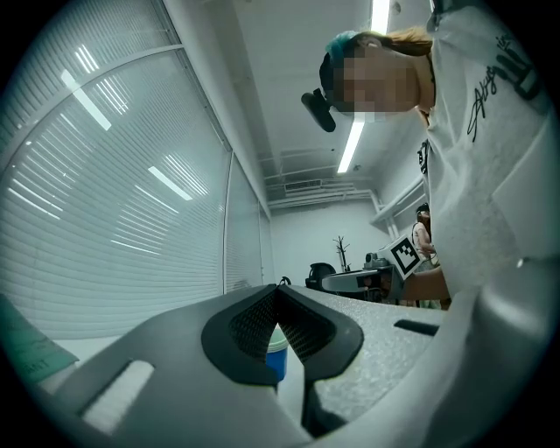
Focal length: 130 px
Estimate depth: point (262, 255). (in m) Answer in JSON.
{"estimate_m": 2.06}
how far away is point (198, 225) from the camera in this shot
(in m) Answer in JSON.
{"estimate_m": 0.70}
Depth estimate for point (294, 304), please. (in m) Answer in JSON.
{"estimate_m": 0.08}
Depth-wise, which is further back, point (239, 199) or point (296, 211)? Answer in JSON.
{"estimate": "point (296, 211)"}
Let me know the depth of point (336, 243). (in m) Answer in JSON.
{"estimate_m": 3.09}
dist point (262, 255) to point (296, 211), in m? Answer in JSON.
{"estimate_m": 1.90}
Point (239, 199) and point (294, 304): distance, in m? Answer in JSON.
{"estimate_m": 1.46}
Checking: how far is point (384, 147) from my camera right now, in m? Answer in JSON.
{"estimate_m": 2.32}
